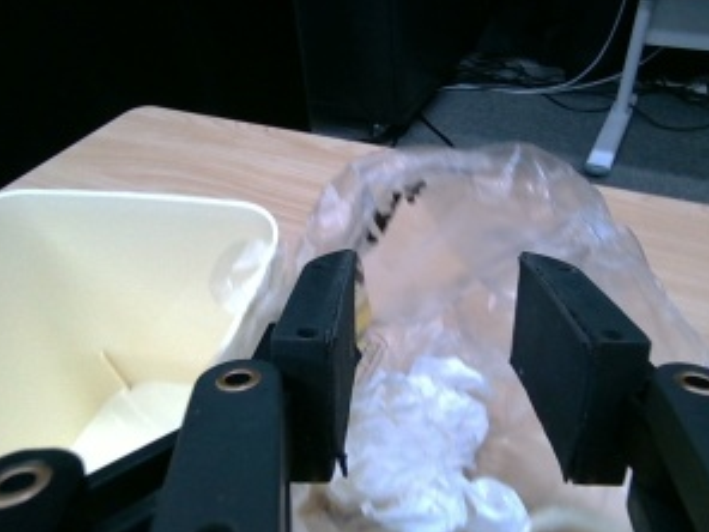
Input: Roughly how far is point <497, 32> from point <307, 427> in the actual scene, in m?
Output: ~2.22 meters
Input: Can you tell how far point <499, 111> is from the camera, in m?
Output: ~1.80 meters
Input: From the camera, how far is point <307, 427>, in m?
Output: ~0.08 meters
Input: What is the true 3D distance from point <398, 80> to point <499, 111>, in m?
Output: ~0.46 meters
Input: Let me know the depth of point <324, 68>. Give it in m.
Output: ~1.54 meters
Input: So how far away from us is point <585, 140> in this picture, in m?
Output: ~1.60 meters
